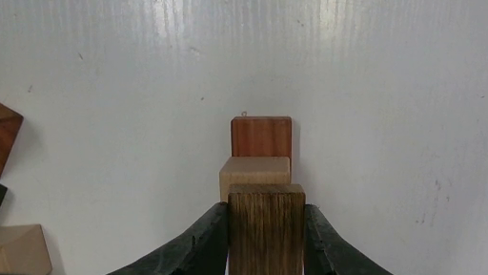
<question>If the goal is to move the gripper toward the tan block at <240, 170>, is the correct sideways direction left or right?</question>
<answer>Left.</answer>
<question>Is it more than 1in in a straight line from the gripper's fingertips to the reddish-brown block at <257, 137>? True or false?</question>
<answer>True.</answer>
<question>In the camera image, is the reddish-brown block at <257, 137> up or down from the dark brown block at <266, 211>?</question>
<answer>Up.</answer>
<question>In camera terms, the target is the tan block at <240, 170>: what left/right, up/down and forward/back move should the dark brown block at <266, 211> make to get there? Answer in inches.</question>
<answer>0.5in left, 0.6in up, 0.7in forward.</answer>
